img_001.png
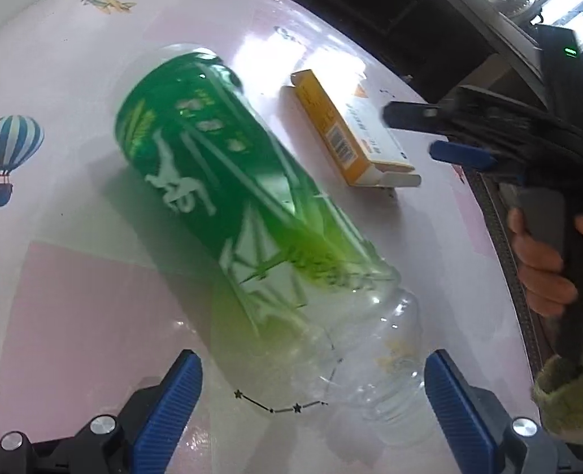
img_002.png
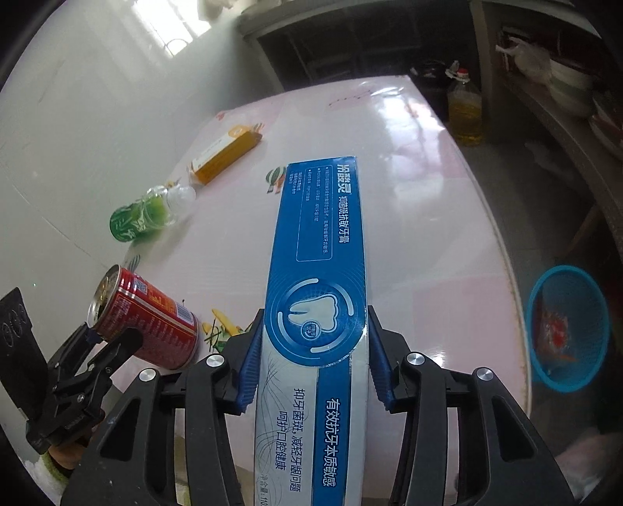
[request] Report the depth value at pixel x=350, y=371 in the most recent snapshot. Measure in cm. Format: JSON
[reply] {"estimate_cm": 8.6}
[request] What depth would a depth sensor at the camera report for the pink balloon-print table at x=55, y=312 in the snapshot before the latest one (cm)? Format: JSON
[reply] {"estimate_cm": 11.8}
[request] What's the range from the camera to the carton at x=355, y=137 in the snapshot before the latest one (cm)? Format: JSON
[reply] {"estimate_cm": 26.5}
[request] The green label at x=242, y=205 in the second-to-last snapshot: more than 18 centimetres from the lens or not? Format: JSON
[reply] {"estimate": false}
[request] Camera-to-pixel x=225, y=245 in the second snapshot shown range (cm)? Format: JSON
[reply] {"estimate_cm": 23.0}
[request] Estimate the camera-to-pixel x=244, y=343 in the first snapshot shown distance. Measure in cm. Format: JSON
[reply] {"estimate_cm": 15.9}
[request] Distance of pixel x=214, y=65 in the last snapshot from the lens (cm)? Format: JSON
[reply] {"estimate_cm": 66.7}
